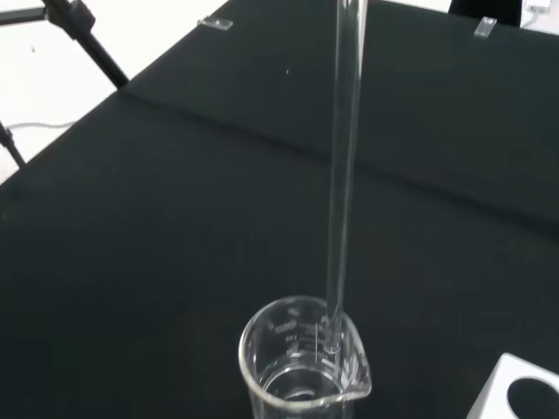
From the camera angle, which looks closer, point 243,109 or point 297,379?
point 297,379

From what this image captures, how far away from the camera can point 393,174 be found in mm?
527

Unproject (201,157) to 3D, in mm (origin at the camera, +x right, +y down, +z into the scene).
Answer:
(-80, -53, 558)

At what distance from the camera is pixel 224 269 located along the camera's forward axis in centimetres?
45.7

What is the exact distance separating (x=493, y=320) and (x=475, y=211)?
114mm

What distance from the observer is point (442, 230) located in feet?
1.557

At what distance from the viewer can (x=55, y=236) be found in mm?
492

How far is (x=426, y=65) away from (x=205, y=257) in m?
0.373

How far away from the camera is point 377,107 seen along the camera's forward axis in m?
0.602

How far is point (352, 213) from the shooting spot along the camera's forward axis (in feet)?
1.618

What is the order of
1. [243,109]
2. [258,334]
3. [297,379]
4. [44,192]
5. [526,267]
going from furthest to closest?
[243,109], [44,192], [526,267], [297,379], [258,334]

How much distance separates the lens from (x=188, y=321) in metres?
0.423

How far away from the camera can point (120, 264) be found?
1.528 feet

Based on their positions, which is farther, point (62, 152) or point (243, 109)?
point (243, 109)

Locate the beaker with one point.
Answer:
(303, 372)

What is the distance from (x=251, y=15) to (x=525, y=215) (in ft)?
1.538

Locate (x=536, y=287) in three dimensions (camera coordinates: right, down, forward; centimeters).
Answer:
(20.2, 6.2, 43.0)

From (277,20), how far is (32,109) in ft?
4.721
